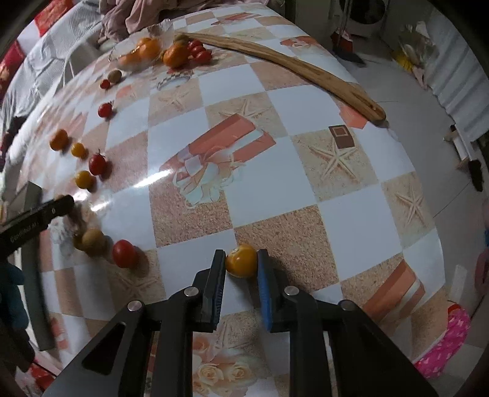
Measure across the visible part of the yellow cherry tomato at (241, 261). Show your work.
Physical size ≈ 2.1 cm
Edges: (241, 244), (241, 278)
Size in the image = 278 - 244 = 34 px
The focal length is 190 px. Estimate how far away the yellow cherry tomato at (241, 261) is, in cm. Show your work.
Depth = focal length · physical size / size in the image = 190 · 2.1 / 34 = 11.7 cm
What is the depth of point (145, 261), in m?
0.141
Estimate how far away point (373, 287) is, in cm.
11.2
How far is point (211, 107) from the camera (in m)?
0.171
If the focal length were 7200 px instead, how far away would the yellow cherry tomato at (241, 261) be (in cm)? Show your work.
Depth = focal length · physical size / size in the image = 7200 · 2.1 / 34 = 444.7 cm
